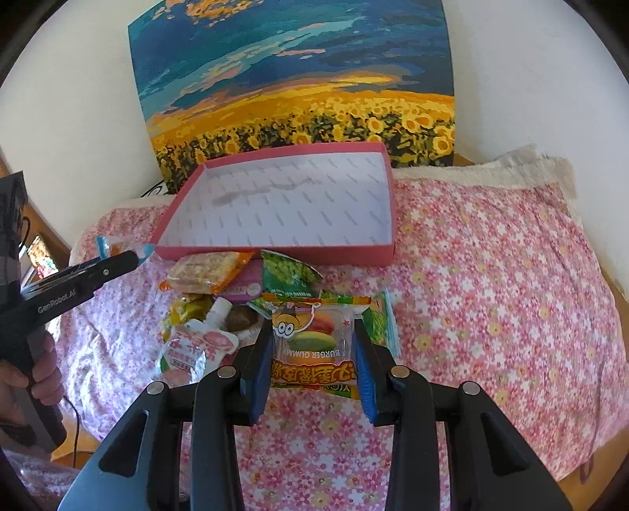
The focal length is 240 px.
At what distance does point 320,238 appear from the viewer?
245 mm

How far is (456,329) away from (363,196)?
0.174m

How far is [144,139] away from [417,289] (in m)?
0.543

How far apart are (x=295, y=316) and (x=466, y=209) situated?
228mm

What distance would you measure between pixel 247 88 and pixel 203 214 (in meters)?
0.190

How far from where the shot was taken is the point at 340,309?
11.1cm

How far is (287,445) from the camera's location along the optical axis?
14.0cm

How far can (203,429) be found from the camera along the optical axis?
0.047 metres

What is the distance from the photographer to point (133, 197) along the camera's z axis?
40.5 cm

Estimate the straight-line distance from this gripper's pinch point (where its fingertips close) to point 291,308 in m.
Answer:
0.026

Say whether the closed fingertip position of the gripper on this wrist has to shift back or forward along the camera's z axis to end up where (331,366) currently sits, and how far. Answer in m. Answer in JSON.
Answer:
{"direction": "back", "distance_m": 0.032}

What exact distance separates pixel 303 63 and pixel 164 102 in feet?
0.773

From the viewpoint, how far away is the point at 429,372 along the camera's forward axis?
0.509 ft

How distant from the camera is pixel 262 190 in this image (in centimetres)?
30.6

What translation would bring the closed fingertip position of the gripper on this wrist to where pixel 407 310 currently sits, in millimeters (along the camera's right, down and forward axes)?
(76, 3, 60)

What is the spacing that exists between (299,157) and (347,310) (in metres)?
0.270

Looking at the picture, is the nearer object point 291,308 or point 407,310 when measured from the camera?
point 291,308

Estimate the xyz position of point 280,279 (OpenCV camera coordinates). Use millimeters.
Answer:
(-28, 13, 194)

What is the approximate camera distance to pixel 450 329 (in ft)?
0.560

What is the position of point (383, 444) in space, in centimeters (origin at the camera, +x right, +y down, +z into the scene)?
(4.8, 12.6, 12.9)

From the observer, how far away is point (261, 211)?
0.283 metres

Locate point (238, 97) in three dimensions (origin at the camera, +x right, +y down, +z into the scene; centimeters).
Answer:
(-10.9, -23.5, 27.1)

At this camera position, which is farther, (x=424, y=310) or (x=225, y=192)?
(x=225, y=192)

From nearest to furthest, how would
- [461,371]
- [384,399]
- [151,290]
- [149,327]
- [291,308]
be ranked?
[384,399] < [291,308] < [461,371] < [149,327] < [151,290]

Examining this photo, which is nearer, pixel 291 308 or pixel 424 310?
pixel 291 308

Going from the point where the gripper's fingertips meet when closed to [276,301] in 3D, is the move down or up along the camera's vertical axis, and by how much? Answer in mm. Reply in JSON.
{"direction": "up", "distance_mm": 18}

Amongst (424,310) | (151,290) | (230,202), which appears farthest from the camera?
(230,202)
